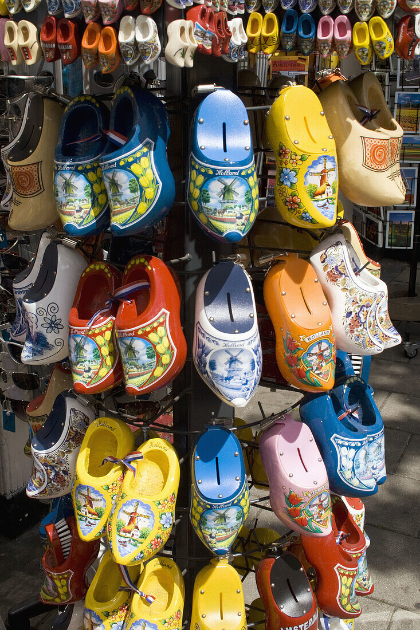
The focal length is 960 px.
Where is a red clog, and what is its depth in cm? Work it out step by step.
Location: (149, 326)
Edge pixels: (148, 256), (150, 391)
Span in the image = √((150 - 148)² + (391 - 256)²) = 135 px
Physical span ≈ 14.0 cm
Depth = focal length · physical span / span in the image = 960 · 14.0 / 135 = 99.6 cm
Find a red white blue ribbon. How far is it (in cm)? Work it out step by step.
Location: (125, 460)
Edge pixels: (102, 461), (142, 458)
Span in the image = √((142 - 102)² + (461 - 458)²) = 40 px
Physical span ≈ 4.5 cm
Depth = focal length · physical span / span in the image = 960 · 4.5 / 40 = 108.0 cm
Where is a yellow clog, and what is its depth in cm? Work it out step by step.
Location: (303, 159)
Edge pixels: (293, 85), (312, 228)
Span in the image = √((312 - 293)² + (228 - 85)²) = 144 px
Physical span ≈ 15.1 cm
Depth = focal length · physical span / span in the image = 960 · 15.1 / 144 = 100.7 cm
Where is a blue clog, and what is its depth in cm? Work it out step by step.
Location: (222, 168)
Edge pixels: (218, 89), (224, 241)
Span in the image = √((224 - 218)² + (241 - 89)²) = 152 px
Physical span ≈ 15.5 cm
Depth = focal length · physical span / span in the image = 960 · 15.5 / 152 = 97.9 cm
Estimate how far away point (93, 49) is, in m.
0.932
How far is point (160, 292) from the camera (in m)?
1.006
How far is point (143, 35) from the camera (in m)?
0.911
